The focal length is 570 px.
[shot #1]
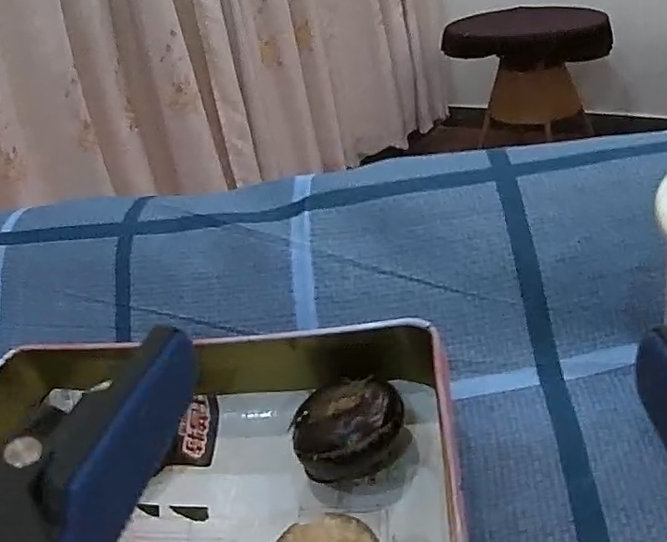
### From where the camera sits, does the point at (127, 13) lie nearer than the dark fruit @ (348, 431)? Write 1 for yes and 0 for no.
0

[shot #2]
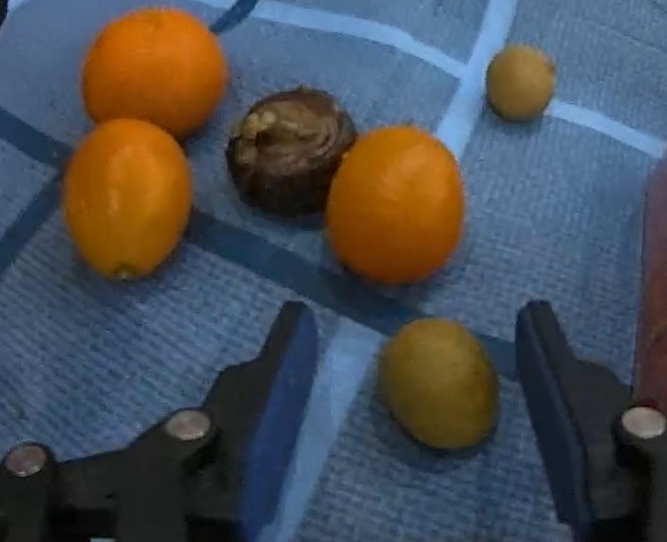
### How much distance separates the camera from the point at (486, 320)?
~144 mm.

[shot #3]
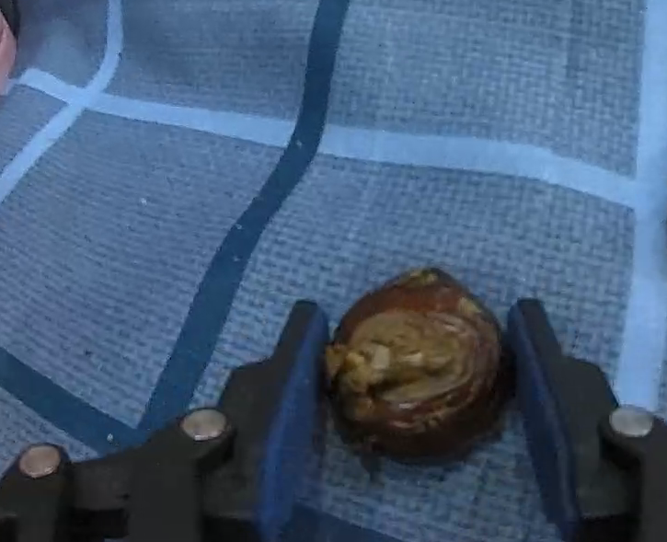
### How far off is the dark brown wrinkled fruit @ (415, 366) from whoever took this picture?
~104 mm.

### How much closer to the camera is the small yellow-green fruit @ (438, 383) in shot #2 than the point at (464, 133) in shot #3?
38 mm.

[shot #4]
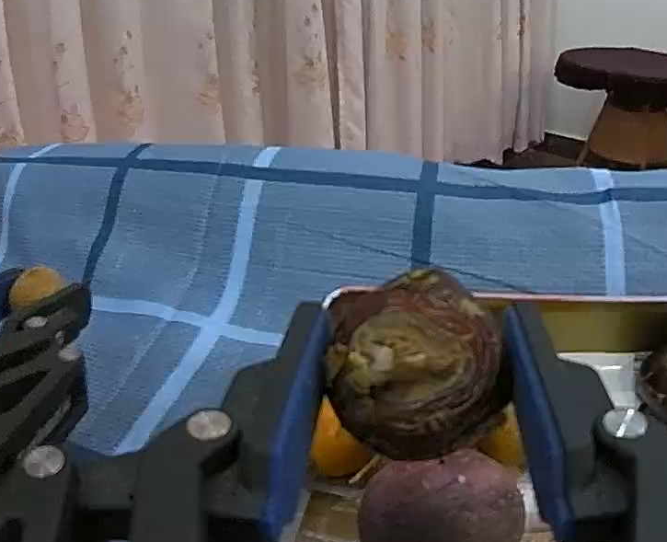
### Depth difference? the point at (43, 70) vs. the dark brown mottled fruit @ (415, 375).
~848 mm.

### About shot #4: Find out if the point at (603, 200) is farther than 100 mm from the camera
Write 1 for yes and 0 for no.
1

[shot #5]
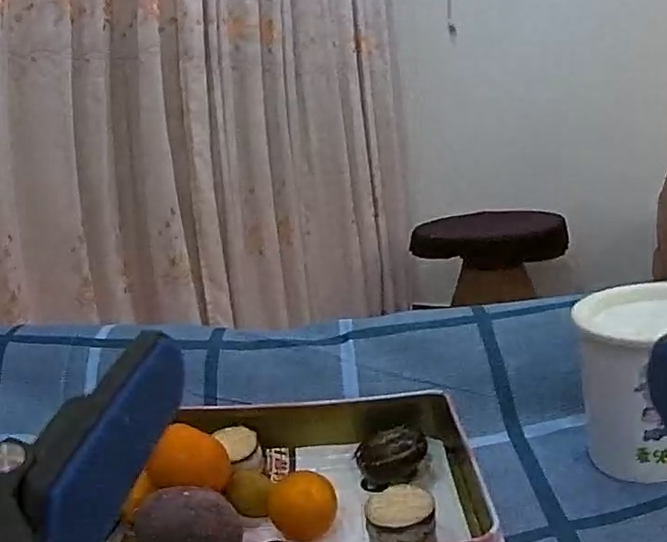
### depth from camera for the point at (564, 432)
~342 mm.

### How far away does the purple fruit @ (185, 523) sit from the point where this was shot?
~233 mm.

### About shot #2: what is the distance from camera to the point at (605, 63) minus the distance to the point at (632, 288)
~41 mm.

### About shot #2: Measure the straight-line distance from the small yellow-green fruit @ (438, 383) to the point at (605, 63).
~157 mm.

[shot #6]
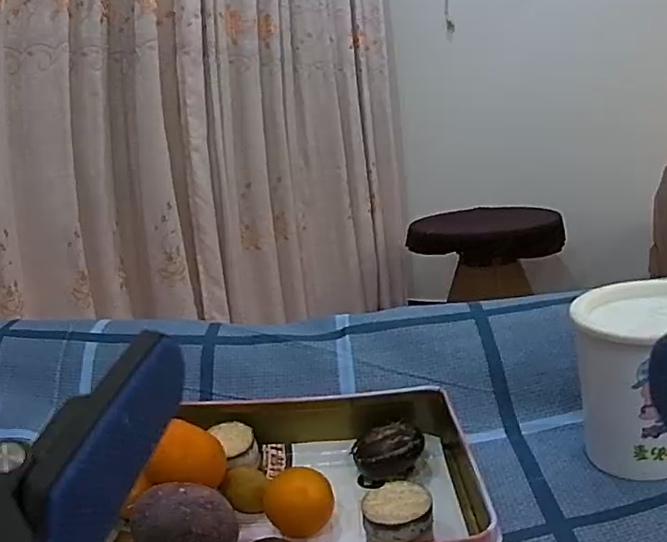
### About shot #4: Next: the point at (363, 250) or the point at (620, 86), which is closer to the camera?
The point at (363, 250).

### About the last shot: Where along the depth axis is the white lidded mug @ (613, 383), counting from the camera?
~264 mm.

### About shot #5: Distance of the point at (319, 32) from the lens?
~2107 mm.

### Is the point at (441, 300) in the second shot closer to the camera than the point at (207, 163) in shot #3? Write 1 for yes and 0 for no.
1

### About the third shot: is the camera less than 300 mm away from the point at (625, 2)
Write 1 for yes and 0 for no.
1

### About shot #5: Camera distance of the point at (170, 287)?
~1517 mm.

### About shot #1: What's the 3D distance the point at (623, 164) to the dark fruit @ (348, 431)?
~184 mm.

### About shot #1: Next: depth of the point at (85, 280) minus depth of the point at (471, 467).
~104 mm.

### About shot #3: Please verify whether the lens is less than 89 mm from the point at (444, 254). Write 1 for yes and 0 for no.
0

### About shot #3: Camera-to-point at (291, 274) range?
~145 mm.

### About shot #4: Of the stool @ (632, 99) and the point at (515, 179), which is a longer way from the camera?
The stool @ (632, 99).

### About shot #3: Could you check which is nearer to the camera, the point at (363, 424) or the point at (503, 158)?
The point at (363, 424).

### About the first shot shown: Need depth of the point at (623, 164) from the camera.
~250 mm.

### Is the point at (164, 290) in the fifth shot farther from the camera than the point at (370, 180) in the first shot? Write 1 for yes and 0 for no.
1

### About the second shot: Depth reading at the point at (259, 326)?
~141 mm.

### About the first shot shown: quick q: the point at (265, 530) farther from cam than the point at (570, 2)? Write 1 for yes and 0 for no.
0

